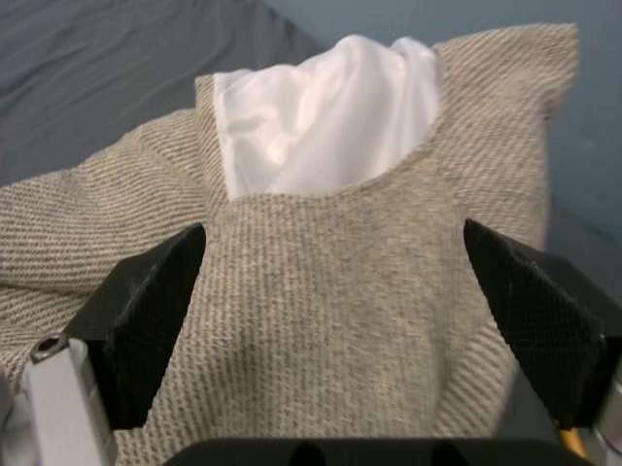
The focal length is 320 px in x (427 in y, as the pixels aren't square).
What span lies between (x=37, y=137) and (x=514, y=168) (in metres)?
0.506

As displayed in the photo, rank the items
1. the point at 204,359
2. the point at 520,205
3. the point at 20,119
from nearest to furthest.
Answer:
the point at 204,359 < the point at 520,205 < the point at 20,119

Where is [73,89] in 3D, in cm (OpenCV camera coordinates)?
(-31.4, -14.5, 42.0)

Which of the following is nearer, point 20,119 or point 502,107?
point 502,107

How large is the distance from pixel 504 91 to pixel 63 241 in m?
0.366

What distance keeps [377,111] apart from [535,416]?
0.743 ft

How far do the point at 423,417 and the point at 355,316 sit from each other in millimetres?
61

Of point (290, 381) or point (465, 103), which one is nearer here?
point (290, 381)

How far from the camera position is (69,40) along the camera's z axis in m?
0.464

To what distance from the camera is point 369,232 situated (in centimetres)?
21.2

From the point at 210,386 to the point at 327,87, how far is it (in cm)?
22.9

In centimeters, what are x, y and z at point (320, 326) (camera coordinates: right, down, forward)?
(0.7, 4.0, 17.9)

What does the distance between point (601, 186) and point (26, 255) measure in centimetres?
61.5

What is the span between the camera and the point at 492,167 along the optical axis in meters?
0.231

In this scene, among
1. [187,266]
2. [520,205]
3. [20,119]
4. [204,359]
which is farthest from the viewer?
[20,119]

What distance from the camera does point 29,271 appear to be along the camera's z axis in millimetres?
239

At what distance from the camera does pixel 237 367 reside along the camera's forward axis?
6.52 inches

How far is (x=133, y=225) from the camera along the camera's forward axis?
0.271 metres

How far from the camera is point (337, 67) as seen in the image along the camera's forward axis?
0.308 meters

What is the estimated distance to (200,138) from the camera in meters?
0.313

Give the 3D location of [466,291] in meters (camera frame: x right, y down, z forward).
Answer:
(0.112, 0.031, 0.222)

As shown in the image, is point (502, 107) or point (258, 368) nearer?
point (258, 368)

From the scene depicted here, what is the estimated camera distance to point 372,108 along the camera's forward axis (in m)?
0.273
